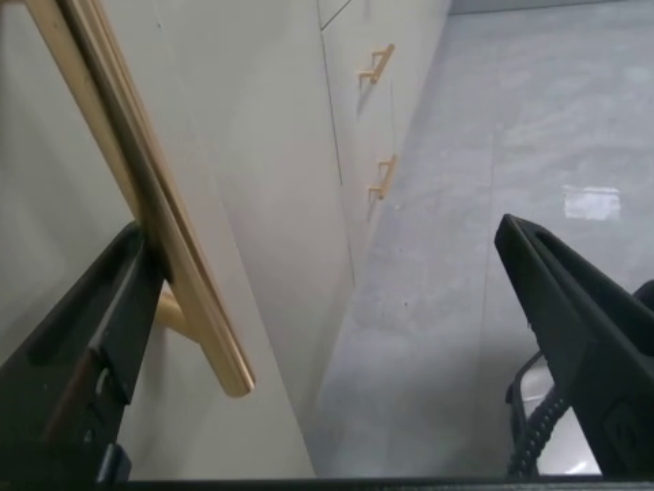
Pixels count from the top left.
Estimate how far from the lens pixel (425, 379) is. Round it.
77 cm
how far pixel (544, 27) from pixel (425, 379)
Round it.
182 cm
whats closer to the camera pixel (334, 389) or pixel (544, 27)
pixel (334, 389)
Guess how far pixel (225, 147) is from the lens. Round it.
36 cm
